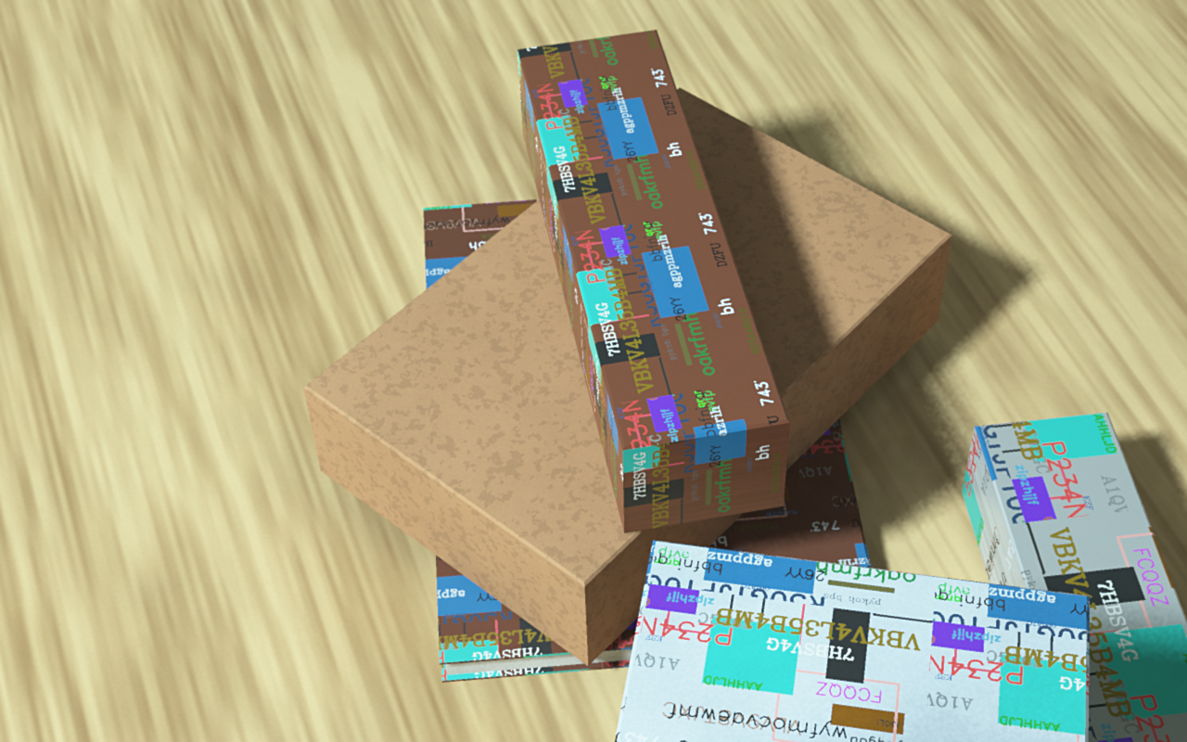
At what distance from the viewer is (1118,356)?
69.7 cm

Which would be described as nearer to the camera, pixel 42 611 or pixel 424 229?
pixel 42 611

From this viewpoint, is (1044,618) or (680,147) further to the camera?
(680,147)

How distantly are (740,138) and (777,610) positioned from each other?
293mm

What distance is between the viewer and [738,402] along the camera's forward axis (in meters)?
0.562

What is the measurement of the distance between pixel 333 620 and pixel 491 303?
4.51 inches

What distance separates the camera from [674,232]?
23.92 inches

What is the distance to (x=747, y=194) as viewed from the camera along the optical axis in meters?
0.677

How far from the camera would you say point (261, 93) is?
802mm

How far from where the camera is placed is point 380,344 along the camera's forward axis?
0.634 meters

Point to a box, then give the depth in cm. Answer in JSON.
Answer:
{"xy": [514, 404], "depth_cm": 61.6}

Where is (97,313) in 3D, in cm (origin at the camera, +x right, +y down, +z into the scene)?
(-18.2, -2.1, 72.2)

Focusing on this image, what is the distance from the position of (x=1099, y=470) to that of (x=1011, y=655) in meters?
0.205

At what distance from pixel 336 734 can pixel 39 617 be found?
0.109 metres

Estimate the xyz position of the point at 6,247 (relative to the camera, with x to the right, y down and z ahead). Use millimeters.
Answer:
(-223, -47, 746)

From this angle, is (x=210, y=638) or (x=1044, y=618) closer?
(x=1044, y=618)

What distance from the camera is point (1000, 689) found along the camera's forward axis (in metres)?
0.422

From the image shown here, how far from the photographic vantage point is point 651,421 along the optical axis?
0.558 m
